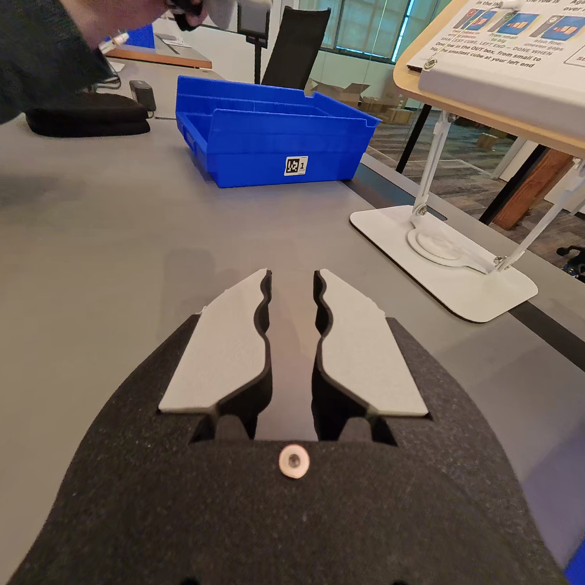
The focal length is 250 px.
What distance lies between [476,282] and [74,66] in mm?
504

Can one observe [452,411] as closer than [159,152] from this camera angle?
Yes

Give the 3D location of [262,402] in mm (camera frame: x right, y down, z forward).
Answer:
(-9, 34, 75)

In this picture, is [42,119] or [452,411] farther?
[42,119]

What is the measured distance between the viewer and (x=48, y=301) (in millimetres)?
200

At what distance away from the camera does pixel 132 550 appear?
0.127 feet

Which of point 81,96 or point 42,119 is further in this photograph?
point 81,96

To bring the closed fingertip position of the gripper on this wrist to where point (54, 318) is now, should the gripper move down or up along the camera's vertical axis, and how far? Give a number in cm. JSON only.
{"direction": "down", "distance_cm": 3.1}

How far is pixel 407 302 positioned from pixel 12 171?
20.61 inches

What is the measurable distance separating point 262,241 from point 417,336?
19.9cm

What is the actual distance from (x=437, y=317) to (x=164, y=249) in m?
0.299

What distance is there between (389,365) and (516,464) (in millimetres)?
183

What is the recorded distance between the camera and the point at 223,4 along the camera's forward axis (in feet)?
0.717

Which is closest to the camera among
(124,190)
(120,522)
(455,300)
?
(120,522)

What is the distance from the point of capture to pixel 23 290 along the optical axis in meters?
0.204

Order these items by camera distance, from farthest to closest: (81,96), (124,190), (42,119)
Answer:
(81,96)
(42,119)
(124,190)

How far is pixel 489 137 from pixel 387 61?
2.400 m

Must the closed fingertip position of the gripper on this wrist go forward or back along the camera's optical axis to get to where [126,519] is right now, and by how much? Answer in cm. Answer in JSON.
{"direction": "back", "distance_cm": 10.1}

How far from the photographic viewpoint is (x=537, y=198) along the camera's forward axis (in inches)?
77.05

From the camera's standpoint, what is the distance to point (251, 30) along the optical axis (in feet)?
4.578

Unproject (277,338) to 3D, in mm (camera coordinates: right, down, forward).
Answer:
(-13, 39, 209)

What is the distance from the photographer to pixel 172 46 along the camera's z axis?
1.648m

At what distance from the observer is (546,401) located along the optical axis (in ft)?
0.675

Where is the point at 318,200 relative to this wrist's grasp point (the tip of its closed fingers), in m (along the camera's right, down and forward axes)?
(0.041, -0.139, 0.257)

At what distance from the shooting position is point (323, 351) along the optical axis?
7.9cm

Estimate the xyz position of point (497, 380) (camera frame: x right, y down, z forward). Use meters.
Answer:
(0.178, 0.076, 0.213)

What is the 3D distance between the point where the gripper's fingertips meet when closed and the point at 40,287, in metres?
0.224
